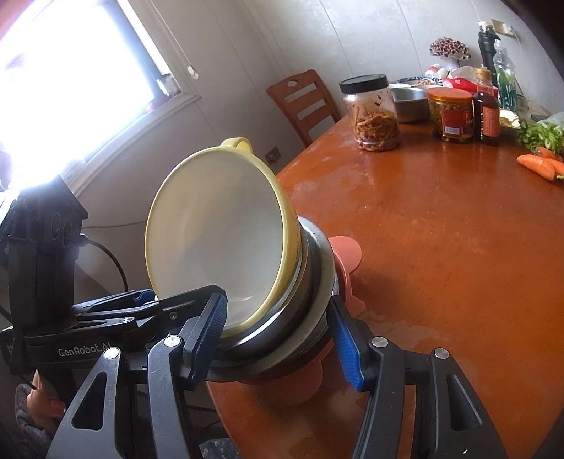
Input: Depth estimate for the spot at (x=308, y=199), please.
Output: ~34.0 centimeters
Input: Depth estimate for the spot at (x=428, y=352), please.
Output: ~12.7 centimeters
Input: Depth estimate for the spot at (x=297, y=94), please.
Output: ~106.3 centimeters
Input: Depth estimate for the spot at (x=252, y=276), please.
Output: ~14.7 centimeters
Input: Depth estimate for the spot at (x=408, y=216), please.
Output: ~23.6 centimeters
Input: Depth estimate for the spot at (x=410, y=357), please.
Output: ~6.5 centimeters
